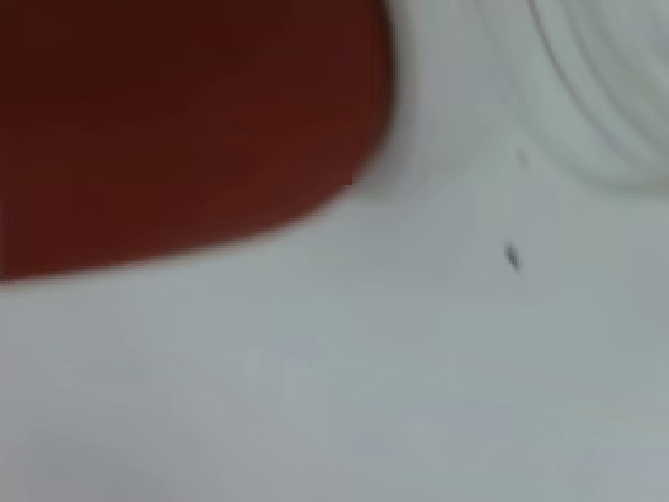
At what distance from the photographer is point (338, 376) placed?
1.342 ft

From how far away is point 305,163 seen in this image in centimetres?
32.2

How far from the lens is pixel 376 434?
39.7 cm

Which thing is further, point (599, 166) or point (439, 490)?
point (439, 490)

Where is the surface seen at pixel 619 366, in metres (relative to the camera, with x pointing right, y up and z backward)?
(0.053, -0.022, -0.287)

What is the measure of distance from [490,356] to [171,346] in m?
0.22

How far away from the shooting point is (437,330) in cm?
35.0

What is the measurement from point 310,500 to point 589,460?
16.1 cm

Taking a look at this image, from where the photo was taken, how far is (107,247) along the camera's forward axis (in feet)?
1.03

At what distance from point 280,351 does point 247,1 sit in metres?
0.16

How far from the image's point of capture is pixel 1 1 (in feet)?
0.94

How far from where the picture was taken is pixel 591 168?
27.4 centimetres

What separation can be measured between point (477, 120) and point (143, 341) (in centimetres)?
27.5

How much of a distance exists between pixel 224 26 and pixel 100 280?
0.29 m

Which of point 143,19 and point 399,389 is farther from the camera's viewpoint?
point 399,389

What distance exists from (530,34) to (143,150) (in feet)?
0.25

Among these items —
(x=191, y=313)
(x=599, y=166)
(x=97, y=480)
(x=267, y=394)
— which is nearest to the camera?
(x=599, y=166)

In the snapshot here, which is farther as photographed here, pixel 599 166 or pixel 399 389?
pixel 399 389

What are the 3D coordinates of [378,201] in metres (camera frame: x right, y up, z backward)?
(0.010, 0.011, -0.356)

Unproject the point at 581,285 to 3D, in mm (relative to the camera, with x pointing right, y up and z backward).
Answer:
(47, -7, -290)

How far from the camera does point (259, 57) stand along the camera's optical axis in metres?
0.30

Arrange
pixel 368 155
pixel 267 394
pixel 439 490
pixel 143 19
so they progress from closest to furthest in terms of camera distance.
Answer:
1. pixel 143 19
2. pixel 368 155
3. pixel 439 490
4. pixel 267 394

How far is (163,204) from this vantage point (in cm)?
30.8
